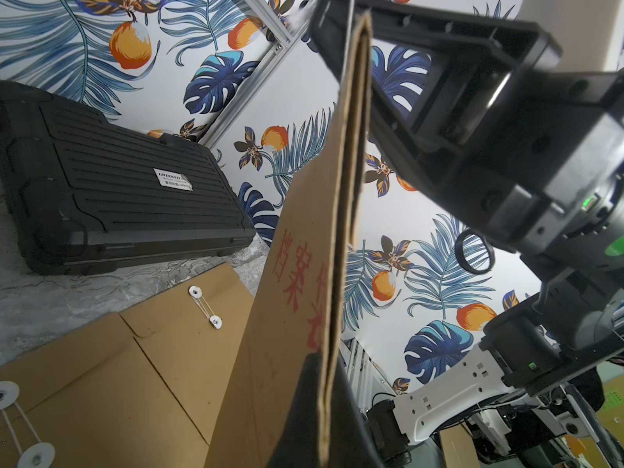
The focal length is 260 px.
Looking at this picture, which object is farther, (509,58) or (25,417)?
(25,417)

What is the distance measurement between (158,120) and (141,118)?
44 mm

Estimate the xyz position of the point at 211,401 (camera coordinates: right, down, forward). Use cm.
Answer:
(-14.6, 22.9, 40.4)

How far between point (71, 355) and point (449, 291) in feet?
2.518

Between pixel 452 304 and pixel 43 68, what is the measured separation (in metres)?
0.964

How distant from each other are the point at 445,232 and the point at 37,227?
769 mm

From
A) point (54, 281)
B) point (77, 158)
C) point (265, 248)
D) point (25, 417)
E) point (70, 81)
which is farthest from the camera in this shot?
point (265, 248)

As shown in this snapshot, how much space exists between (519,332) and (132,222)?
0.582 metres

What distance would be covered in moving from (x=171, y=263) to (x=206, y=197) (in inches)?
5.63

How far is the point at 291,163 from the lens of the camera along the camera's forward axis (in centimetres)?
79.0

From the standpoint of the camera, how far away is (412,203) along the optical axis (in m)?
0.698

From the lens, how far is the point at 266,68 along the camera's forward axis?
73.5 cm

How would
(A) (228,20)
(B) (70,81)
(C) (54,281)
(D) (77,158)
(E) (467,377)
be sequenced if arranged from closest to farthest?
(C) (54,281) → (D) (77,158) → (E) (467,377) → (B) (70,81) → (A) (228,20)

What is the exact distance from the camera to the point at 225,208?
23.08 inches

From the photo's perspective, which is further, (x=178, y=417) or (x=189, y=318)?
(x=189, y=318)

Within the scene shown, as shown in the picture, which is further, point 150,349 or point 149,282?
point 149,282

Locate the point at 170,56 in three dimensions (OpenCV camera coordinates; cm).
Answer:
(-29.1, -34.4, 54.2)

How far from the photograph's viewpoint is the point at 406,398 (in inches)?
18.57

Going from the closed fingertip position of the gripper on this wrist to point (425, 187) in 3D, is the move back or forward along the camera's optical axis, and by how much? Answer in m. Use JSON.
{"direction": "forward", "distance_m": 0.024}

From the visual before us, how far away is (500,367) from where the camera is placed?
1.271 ft

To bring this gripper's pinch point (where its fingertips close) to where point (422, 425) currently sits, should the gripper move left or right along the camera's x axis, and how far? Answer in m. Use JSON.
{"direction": "right", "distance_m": 0.180}

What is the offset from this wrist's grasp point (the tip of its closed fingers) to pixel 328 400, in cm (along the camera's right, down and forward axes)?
(-0.1, -0.4, -2.5)

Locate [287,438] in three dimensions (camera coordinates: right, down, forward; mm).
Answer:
(-5, 44, 63)

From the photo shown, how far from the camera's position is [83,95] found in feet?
1.622

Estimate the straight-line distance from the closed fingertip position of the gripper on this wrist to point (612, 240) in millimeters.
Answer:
155

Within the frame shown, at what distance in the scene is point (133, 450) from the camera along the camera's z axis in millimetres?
313

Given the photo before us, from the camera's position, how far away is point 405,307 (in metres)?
0.767
